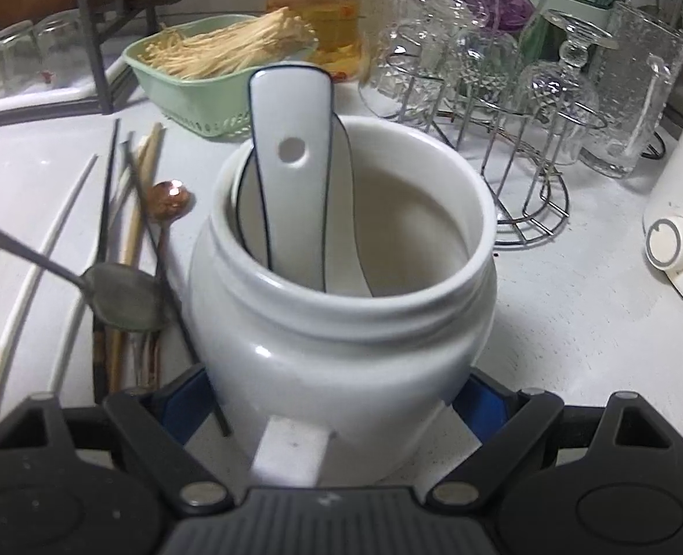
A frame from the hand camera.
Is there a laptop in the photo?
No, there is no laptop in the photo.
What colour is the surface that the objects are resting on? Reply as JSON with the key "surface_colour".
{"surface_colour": "white"}
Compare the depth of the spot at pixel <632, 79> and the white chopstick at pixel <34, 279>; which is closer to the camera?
the white chopstick at pixel <34, 279>
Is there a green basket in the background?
Yes, there is a light green basket in the background.
